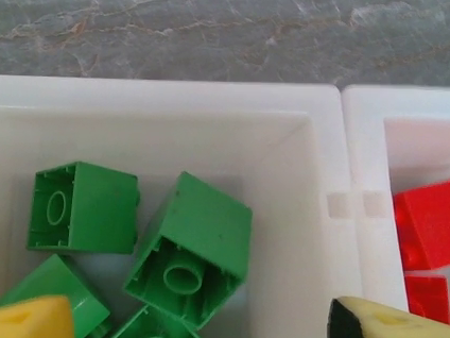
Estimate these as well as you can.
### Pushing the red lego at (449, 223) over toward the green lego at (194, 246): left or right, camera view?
left

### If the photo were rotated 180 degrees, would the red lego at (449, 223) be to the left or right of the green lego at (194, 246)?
left

